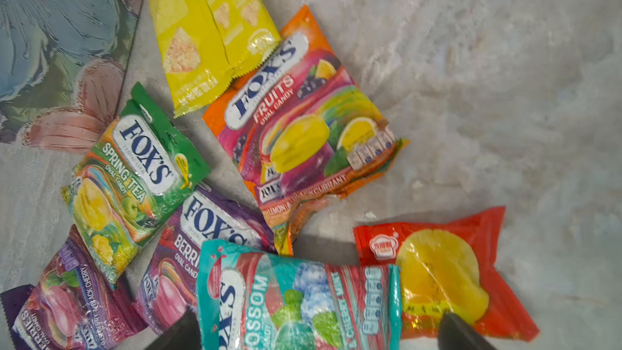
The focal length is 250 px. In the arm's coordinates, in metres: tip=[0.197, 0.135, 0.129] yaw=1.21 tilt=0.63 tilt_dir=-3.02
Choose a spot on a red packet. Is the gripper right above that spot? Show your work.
Red packet: pixel (444, 281)
Spot straight below the gripper: (359, 268)
Gap right in the image ~ 0.057 m
Gap up in the image ~ -0.006 m
Image right, in the arm's axes = (cos(yaw), sin(yaw)) = (cos(1.21), sin(1.21)) = (0.353, 0.936)
Image up, in the arm's axes = (-sin(yaw), cos(yaw)) = (-0.936, 0.353)
Move = gap right * image right + gap up * image up = 0.057 * (0.353, 0.936) + (-0.006) * (-0.936, 0.353) = (0.026, 0.051) m
Goal = tip + move = (0.197, 0.135) + (0.026, 0.051) = (0.223, 0.186) m
Distance to move = sqrt(0.026**2 + 0.051**2) = 0.057 m
Lined up (within 0.02 m)? 0.057 >= 0.02, so no
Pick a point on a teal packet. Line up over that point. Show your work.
Teal packet: pixel (298, 328)
Spot straight below the gripper: (359, 268)
Gap right in the image ~ -0.039 m
Gap up in the image ~ -0.035 m
Image right, in the arm's axes = (cos(yaw), sin(yaw)) = (cos(1.21), sin(1.21)) = (0.353, 0.936)
Image up, in the arm's axes = (-sin(yaw), cos(yaw)) = (-0.936, 0.353)
Move = gap right * image right + gap up * image up = -0.039 * (0.353, 0.936) + (-0.035) * (-0.936, 0.353) = (0.019, -0.049) m
Goal = tip + move = (0.197, 0.135) + (0.019, -0.049) = (0.216, 0.086) m
Distance to move = sqrt(0.019**2 + (-0.049)**2) = 0.053 m
Lined up already (within 0.02 m)? 0.053 >= 0.02, so no
